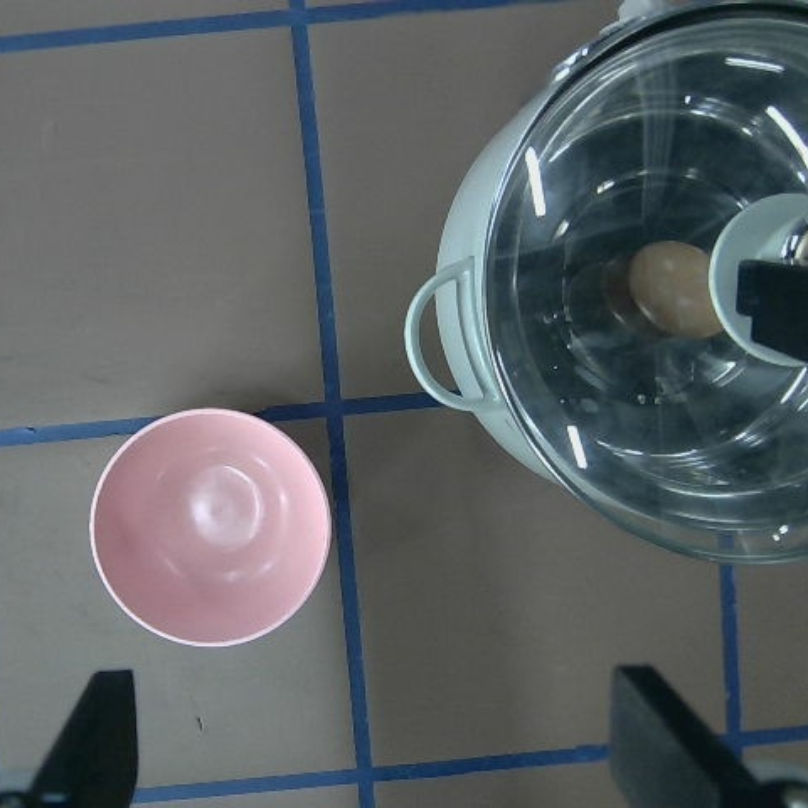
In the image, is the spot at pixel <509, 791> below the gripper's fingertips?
Yes
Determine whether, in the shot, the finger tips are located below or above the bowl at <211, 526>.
Below
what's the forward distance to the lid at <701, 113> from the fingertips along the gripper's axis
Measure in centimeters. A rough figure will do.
26 centimeters
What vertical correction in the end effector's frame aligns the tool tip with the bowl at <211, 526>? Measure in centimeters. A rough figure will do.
5 centimeters down
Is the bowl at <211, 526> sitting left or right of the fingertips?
Left
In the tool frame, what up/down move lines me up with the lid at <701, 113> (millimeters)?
182 millimeters up
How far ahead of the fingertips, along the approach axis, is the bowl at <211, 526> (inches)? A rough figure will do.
12 inches
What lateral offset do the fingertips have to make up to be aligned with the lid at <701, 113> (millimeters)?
189 millimeters right
